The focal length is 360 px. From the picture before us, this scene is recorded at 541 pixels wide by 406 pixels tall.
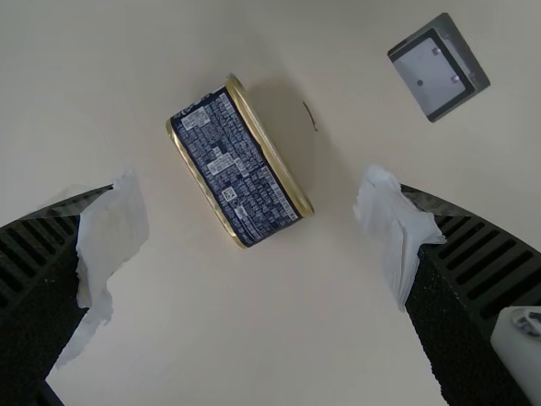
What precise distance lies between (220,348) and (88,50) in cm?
24.1

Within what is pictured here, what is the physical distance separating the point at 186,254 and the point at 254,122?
0.119 m

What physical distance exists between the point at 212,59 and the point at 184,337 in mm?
208

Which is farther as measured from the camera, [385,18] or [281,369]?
[281,369]

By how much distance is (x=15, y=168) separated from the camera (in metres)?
0.264

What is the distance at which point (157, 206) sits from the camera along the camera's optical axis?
0.267 meters

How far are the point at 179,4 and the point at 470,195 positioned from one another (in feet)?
0.829

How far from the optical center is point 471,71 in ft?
0.839

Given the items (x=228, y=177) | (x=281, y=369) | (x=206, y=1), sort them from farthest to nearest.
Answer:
(x=281, y=369)
(x=206, y=1)
(x=228, y=177)

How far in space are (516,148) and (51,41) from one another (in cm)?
34.6

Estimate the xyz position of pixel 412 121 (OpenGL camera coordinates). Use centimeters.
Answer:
(10.4, 5.9, -26.0)

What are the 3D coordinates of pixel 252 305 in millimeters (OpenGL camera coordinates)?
(-14, -77, -275)

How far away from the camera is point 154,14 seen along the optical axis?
0.827 feet

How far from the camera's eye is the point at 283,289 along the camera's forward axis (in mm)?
274

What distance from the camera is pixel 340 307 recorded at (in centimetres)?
27.6

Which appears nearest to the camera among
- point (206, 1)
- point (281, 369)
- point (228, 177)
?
point (228, 177)

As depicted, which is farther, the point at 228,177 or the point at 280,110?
the point at 280,110

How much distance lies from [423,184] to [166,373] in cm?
24.3

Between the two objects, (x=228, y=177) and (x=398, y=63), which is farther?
(x=398, y=63)

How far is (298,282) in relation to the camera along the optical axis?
0.274 meters

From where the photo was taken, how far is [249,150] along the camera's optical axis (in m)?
0.209

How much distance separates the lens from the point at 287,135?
0.262m

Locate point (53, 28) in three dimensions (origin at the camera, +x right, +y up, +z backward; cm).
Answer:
(-15.4, 12.5, -25.3)
